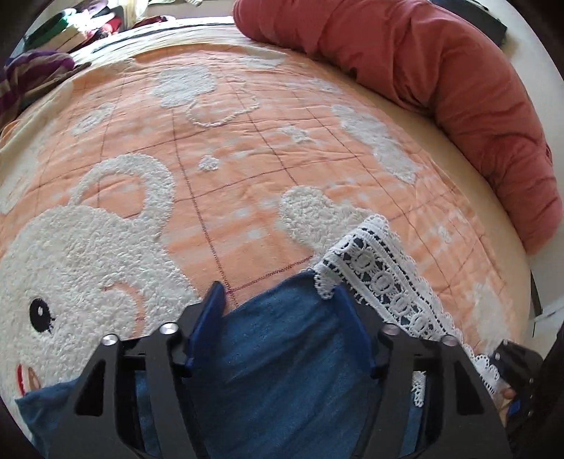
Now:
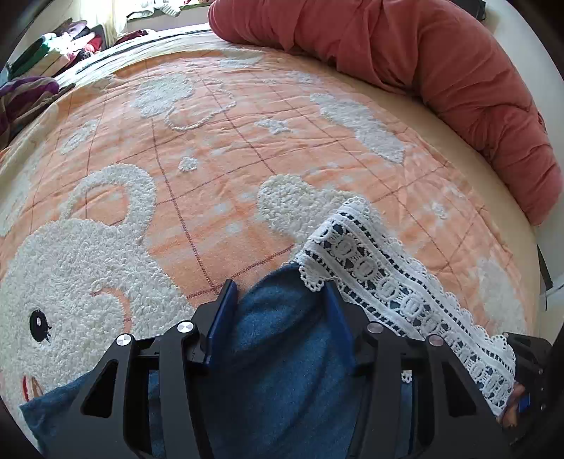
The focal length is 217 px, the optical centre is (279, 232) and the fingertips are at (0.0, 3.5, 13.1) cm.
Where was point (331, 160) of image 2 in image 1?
[350, 175]
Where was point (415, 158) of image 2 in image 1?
[426, 180]
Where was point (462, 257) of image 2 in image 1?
[461, 281]
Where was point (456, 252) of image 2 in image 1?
[456, 276]
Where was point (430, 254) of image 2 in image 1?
[434, 276]
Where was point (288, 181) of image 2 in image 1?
[309, 193]
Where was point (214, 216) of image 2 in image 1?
[235, 220]
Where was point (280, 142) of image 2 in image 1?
[302, 151]
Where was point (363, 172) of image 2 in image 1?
[379, 191]
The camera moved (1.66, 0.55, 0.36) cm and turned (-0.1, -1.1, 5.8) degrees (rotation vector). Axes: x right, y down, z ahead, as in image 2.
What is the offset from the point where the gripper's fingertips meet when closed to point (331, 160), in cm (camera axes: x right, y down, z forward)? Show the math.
In image 1: (350, 175)
Lens distortion: too large to triangulate
Estimated depth ≈ 18.2 cm
Right of the camera ≈ 4.7 cm
Down from the camera ≈ -6.5 cm
Offset = (right, down, depth) - fingertips = (4.7, -6.5, 18.2) - (0.0, 3.5, 13.1) = (4.7, -10.0, 5.1) cm
Between the fingers? no
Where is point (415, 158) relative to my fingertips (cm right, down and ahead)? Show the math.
In image 1: (426, 180)
Lens distortion: too large to triangulate
Estimated depth ≈ 21.0 cm
Right of the camera ≈ 16.1 cm
Down from the camera ≈ -8.8 cm
Offset = (right, down, depth) - fingertips = (16.1, -8.8, 21.0) - (0.0, 3.5, 13.1) = (16.1, -12.3, 7.9) cm
Between the fingers? no
